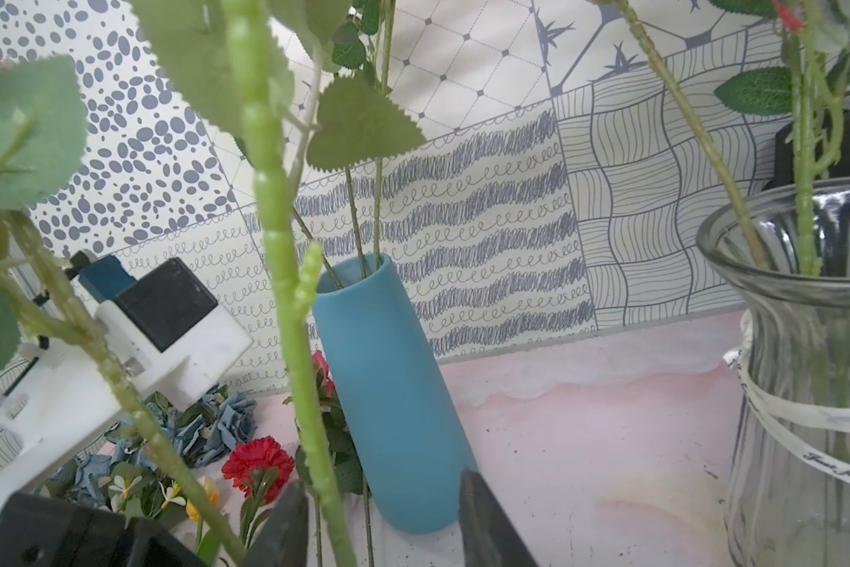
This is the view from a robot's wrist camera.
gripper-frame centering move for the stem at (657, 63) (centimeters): 14.9 to the right; 7.1 up
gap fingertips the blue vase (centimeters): 23.9
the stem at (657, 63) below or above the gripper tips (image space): above
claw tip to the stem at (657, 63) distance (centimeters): 25.1
